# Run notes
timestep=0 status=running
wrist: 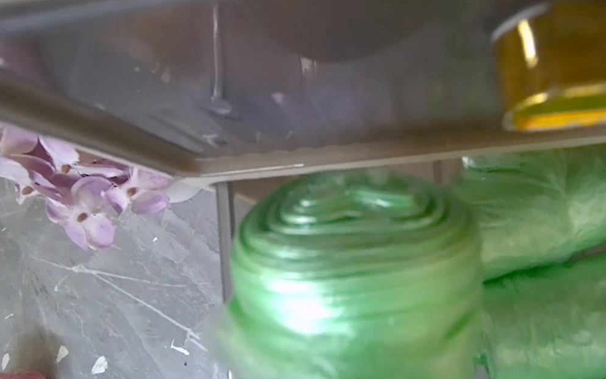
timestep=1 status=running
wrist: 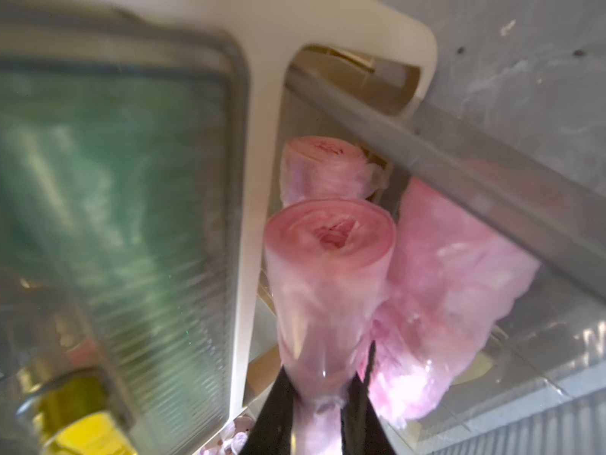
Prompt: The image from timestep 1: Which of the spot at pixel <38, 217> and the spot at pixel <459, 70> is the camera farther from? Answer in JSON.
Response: {"estimate": "spot at pixel <459, 70>"}

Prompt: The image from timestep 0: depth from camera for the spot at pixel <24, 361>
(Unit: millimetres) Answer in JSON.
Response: {"estimate_mm": 310}

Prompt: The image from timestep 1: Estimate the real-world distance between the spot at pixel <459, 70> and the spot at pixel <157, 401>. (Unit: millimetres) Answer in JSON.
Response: {"estimate_mm": 165}

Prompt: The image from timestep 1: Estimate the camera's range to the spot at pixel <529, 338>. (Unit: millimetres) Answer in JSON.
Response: {"estimate_mm": 108}

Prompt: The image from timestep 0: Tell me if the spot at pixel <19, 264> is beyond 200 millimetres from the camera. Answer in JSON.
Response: {"estimate": true}

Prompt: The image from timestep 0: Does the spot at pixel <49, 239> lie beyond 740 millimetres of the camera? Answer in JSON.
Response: {"estimate": false}

